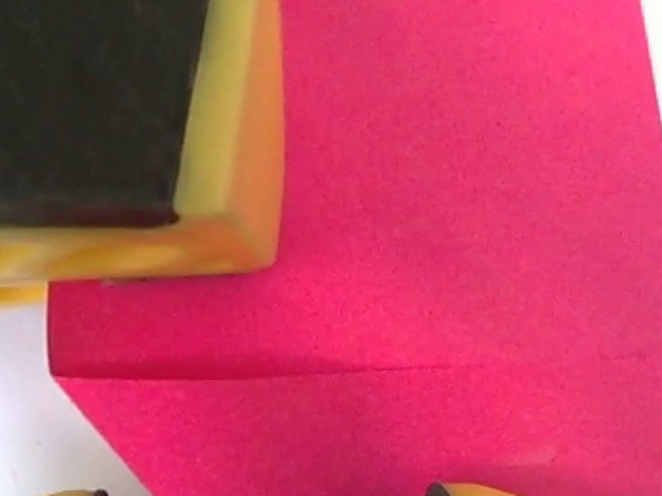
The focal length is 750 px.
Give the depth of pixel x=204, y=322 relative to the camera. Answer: 10 cm.
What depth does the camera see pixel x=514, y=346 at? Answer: 11 cm.
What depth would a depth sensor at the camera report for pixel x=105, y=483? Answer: 11 cm.
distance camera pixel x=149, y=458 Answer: 10 cm.
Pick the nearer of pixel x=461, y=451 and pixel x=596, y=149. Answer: Pixel x=461, y=451.
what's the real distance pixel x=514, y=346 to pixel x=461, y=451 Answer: 2 cm.
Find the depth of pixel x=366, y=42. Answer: 12 cm.
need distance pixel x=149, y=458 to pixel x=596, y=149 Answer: 9 cm.
